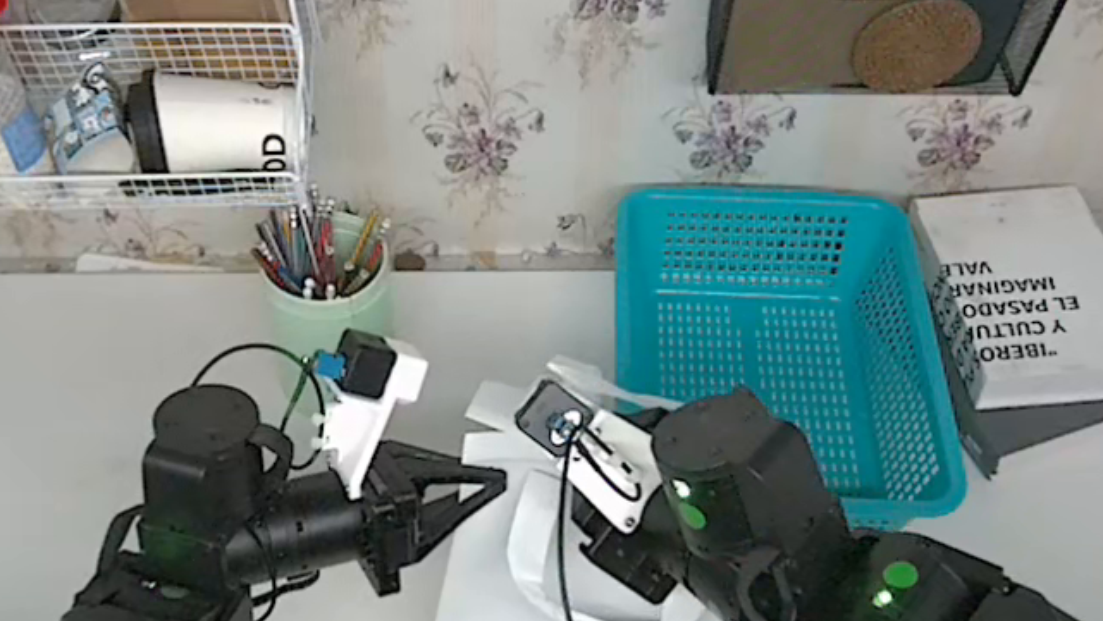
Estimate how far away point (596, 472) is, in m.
0.631
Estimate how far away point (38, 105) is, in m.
0.956
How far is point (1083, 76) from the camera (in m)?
1.121
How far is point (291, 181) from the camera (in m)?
0.957
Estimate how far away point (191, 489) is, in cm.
65.5
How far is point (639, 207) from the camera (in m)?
1.146
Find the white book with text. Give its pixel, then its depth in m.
(1045, 307), 1.082 m
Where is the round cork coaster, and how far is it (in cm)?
(900, 45), 99.3 cm
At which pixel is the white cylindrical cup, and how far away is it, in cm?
(174, 124), 95.9 cm
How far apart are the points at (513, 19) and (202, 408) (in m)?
0.544
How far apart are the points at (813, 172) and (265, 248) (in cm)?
53.5
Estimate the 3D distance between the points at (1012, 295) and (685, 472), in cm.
65.0
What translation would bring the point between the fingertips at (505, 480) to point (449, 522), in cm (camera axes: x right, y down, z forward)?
-3.4, 2.4, -1.7
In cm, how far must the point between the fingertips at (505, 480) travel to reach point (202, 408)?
20.6
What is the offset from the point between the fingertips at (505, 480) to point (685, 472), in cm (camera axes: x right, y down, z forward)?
8.1, -2.3, -23.0
